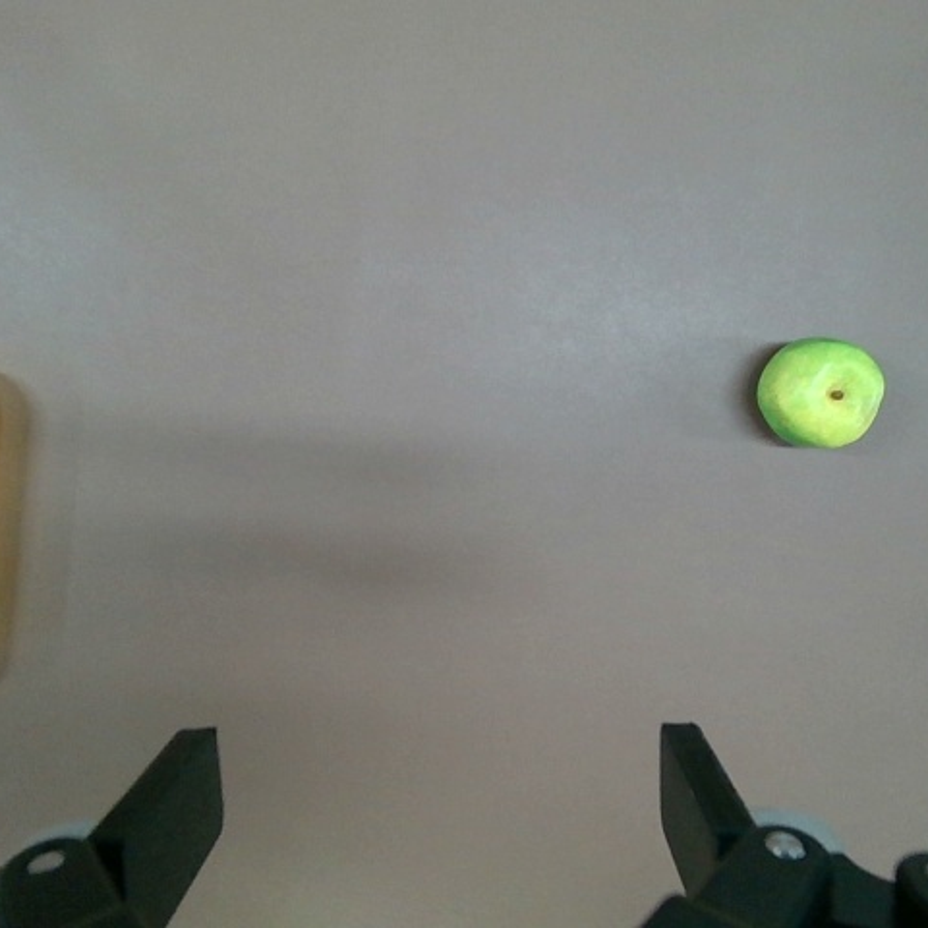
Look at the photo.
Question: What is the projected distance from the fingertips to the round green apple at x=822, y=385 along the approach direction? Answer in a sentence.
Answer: Counting only the direction the gripper points, the round green apple at x=822, y=385 is ahead of the jaw tips by 36.0 cm.

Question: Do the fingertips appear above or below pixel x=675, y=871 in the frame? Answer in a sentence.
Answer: The fingertips appear above pixel x=675, y=871 in the frame.

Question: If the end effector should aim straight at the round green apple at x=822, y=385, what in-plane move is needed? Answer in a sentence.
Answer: Lining up the fingers on the round green apple at x=822, y=385 means moving them 24.4 cm to the right and 7.5 cm up.

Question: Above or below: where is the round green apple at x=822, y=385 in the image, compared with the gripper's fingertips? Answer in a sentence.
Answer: The round green apple at x=822, y=385 appears above the gripper's fingertips in the image.

